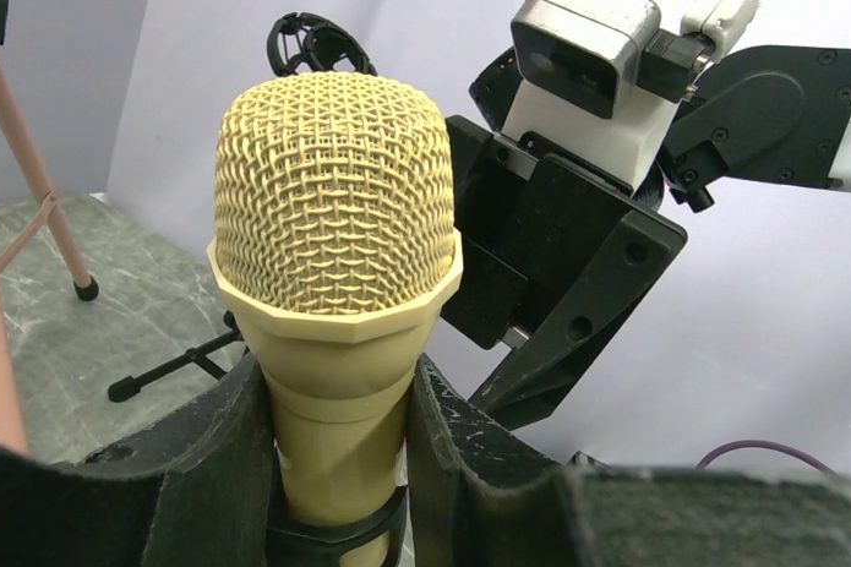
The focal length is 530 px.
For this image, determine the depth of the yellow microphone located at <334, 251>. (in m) 0.088 metres.
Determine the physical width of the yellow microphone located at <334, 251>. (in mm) 44 millimetres.
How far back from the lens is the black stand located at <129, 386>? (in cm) 40.8 centimetres.
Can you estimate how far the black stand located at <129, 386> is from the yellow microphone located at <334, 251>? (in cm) 37.5 centimetres.
